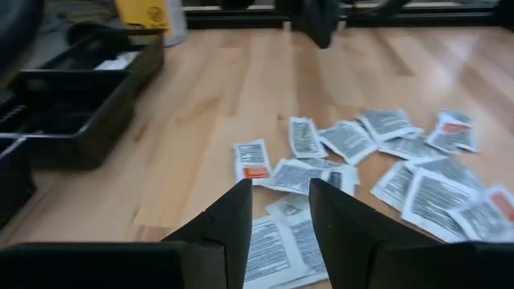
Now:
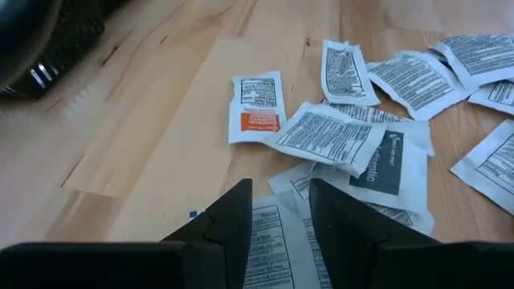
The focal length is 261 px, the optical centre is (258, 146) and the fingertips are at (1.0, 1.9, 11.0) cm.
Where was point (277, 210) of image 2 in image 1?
[273, 222]
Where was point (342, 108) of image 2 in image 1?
[305, 160]
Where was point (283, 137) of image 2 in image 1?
[271, 181]
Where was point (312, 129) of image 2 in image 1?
[288, 174]
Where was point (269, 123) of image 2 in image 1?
[261, 173]
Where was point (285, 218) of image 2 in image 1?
[279, 227]
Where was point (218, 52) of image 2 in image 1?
[220, 128]
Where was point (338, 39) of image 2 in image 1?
[298, 115]
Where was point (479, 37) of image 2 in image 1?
[382, 111]
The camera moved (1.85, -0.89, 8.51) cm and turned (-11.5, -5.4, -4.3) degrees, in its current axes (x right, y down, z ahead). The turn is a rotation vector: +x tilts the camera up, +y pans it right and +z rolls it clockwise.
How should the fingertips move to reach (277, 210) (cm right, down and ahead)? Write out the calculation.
Match in image 1: (273, 222)
Lens distortion: small
Corrected for the turn = (273, 222) rotated by (11.5, 5.4, 4.3) degrees = (293, 170)
Shift in y = 170 − 210 = -40 px
Pixels from centre = 170 − 146 = 24 px
Depth = (focal length × move down − pixels from centre × move ahead) / shift = (261 × (-0.89) − 24 × 8.51) / (-40) = (-232.29 − 204.24) / (-40) = -436.53 / (-40) = 10.9 cm
Right of the camera = (x − centre x) × depth / focal length = (277 − 258) × 10.9 / 261 = 0.8 cm
Down from the camera = (y − centre y) × depth / focal length = (210 − 146) × 10.9 / 261 = 2.7 cm
From the fingertips = (right, down, depth) − fingertips = (0.8, 2.7, 10.9) − (1.0, 1.9, 11.0) = (-0.2, 0.8, -0.1) cm
Between the fingers? yes
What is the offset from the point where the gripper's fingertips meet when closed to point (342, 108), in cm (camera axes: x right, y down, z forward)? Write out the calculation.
Match in image 1: (305, 160)
Lens distortion: small
Corrected for the turn = (305, 160) rotated by (11.5, 5.4, 4.3) degrees = (332, 112)
Shift in x = 332 − 342 = -10 px
Pixels from centre = 332 − 258 = 74 px
Depth = (focal length × move right − pixels from centre × move ahead) / shift = (261 × 1.85 − 74 × 8.51) / (-10) = (482.85 − 629.74) / (-10) = -146.89 / (-10) = 14.7 cm
Right of the camera = (x − centre x) × depth / focal length = (342 − 258) × 14.7 / 261 = 4.7 cm
Down from the camera = (y − centre y) × depth / focal length = (108 − 146) × 14.7 / 261 = -2.1 cm
From the fingertips = (right, down, depth) − fingertips = (4.7, -2.1, 14.7) − (1.0, 1.9, 11.0) = (3.7, -4.0, 3.7) cm
Between the fingers? no
